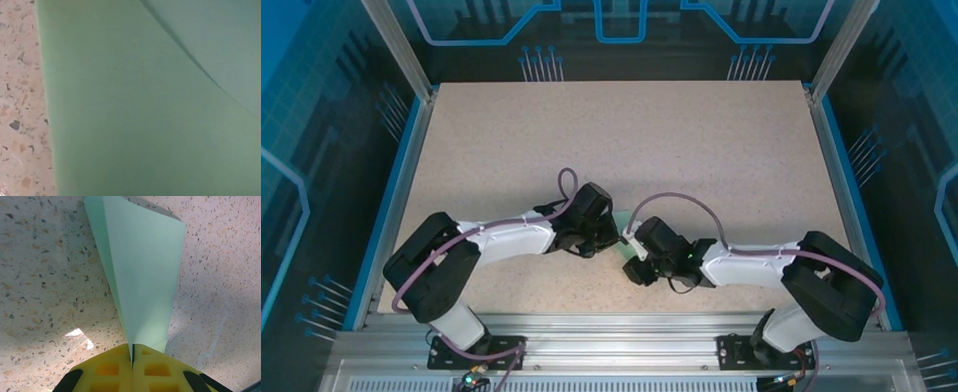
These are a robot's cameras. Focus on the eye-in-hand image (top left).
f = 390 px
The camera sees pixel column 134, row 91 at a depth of 0.110 m.
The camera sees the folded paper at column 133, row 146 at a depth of 0.110 m.
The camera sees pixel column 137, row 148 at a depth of 0.109 m.
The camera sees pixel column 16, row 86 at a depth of 0.118 m.
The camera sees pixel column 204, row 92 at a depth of 0.109 m.
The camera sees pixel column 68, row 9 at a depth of 0.115 m.
